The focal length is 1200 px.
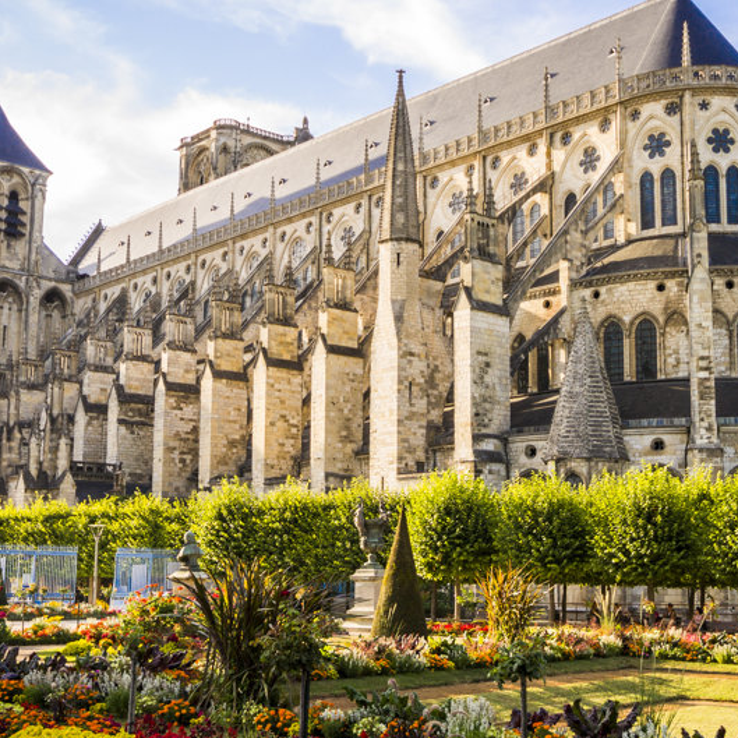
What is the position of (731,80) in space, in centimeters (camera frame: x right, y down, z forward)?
(1170, -931, 3846)

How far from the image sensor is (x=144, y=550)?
37.3 m

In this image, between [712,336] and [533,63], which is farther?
[533,63]

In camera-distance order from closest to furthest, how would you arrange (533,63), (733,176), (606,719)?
(606,719)
(733,176)
(533,63)

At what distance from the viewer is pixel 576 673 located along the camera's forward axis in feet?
62.4

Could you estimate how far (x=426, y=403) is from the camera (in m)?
34.9

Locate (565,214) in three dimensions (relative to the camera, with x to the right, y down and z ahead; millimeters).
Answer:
(6643, -5230, 40318)

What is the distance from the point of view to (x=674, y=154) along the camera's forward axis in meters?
38.3

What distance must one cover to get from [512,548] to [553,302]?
12.0 m

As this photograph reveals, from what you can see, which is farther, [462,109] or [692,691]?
[462,109]

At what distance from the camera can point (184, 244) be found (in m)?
58.6

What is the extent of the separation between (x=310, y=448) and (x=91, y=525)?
25.8ft

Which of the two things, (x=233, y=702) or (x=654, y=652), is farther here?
(x=654, y=652)

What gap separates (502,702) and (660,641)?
763 centimetres

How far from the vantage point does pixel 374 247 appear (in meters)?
43.8

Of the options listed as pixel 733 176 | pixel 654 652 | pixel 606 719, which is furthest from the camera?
pixel 733 176

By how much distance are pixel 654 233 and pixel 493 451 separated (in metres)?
10.3

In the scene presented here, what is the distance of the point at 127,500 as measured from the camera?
43499 mm

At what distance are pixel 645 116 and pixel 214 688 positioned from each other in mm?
30697

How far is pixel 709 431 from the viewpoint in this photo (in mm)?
30389

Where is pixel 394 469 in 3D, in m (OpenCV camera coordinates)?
(0.70, 2.81, 33.42)

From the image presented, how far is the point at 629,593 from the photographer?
30398 millimetres

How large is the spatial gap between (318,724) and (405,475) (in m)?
21.8
